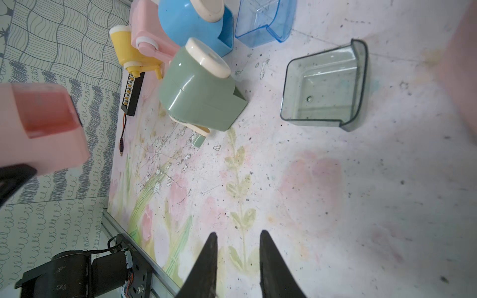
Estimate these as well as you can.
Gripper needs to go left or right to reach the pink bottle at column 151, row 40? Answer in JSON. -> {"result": "left"}
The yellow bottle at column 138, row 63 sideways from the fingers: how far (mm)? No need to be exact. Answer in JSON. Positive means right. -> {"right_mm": -204}
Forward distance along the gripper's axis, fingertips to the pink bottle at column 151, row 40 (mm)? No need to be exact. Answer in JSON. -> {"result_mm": 264}
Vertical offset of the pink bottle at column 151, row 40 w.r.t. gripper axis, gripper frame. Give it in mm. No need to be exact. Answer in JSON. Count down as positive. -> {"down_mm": -110}
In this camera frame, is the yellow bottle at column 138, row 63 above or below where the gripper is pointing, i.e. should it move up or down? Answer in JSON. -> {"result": "up"}
